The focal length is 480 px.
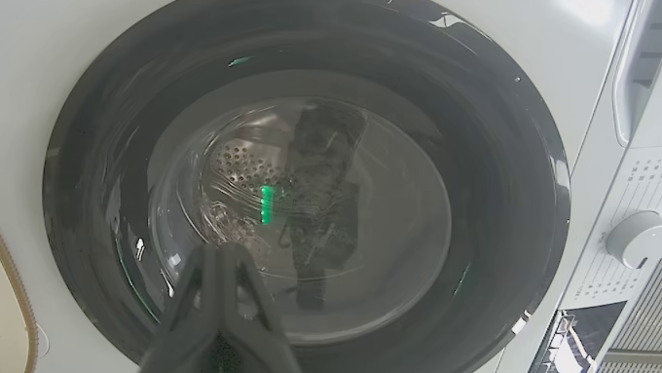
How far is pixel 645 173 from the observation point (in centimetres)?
46.0

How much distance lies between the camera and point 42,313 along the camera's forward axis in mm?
528

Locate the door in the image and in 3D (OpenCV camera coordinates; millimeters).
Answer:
(485, 153), at (119, -26, 411)

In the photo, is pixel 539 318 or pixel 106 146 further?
pixel 539 318

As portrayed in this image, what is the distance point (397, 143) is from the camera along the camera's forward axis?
45.3 cm

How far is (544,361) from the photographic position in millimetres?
592

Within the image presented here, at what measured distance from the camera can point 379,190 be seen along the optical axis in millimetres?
492

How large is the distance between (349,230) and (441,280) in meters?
0.100

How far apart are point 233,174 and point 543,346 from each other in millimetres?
384

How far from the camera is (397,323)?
529mm

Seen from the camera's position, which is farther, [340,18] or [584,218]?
[584,218]

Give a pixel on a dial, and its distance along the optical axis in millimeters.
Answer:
(640, 239), 478 millimeters

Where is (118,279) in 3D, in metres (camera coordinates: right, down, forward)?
(-0.210, 0.095, 0.456)

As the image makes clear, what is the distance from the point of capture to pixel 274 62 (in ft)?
1.218

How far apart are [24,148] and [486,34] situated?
0.402 metres

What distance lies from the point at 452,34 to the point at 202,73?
0.597ft

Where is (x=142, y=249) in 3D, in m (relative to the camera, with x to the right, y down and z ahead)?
(-0.185, 0.064, 0.456)

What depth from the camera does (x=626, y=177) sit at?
0.460 metres

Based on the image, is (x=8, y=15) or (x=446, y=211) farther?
(x=446, y=211)
